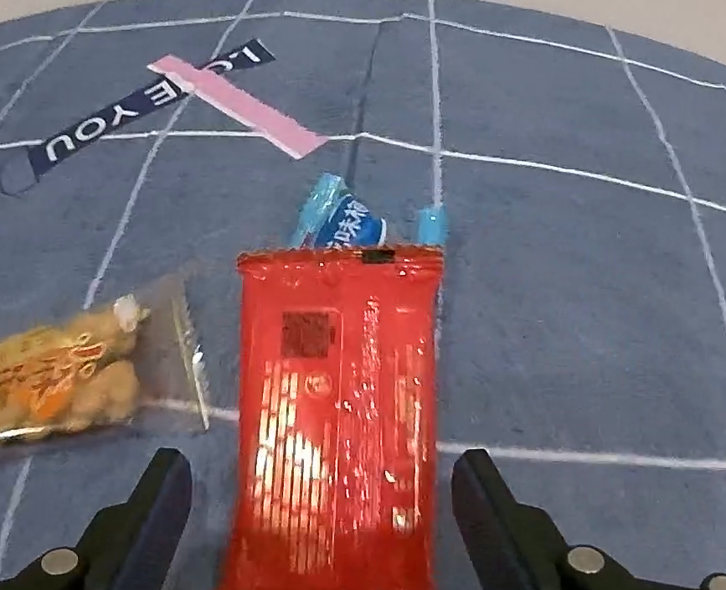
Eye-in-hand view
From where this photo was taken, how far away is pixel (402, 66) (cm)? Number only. 24.9
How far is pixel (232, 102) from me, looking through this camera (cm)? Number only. 23.1
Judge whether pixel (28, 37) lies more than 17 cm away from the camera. Yes.
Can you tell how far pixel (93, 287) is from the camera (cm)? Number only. 17.3
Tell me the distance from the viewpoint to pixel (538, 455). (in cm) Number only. 14.3
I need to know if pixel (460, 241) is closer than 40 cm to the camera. Yes.
